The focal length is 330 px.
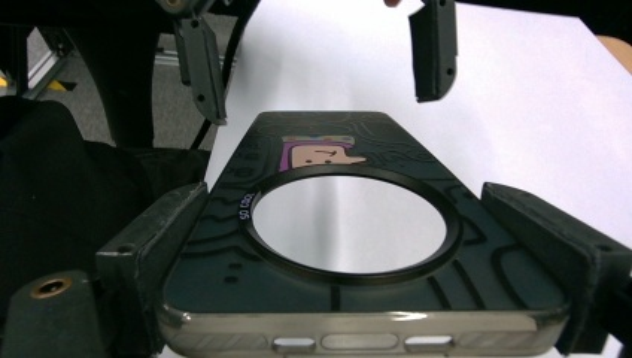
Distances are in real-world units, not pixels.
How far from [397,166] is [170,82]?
1.312 metres

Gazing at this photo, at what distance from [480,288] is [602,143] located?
0.383m

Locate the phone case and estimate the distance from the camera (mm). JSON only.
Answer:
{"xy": [349, 224], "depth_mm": 240}

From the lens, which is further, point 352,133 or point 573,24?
point 573,24

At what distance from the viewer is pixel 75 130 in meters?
0.279

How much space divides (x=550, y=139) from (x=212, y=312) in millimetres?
379

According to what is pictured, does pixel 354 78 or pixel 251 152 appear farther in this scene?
pixel 354 78

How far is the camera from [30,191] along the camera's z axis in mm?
209

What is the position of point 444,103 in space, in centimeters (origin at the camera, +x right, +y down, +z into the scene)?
(13.7, -7.9, 34.1)

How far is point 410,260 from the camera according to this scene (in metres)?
0.228

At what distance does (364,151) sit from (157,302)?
0.274 feet

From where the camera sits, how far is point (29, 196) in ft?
0.679

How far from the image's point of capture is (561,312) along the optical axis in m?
0.059

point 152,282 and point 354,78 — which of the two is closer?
point 152,282

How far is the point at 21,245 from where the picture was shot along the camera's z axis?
0.634 ft

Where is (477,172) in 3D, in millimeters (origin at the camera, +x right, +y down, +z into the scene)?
(144, -6, 287)

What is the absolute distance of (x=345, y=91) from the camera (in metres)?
0.332

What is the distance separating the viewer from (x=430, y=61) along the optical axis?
0.141m
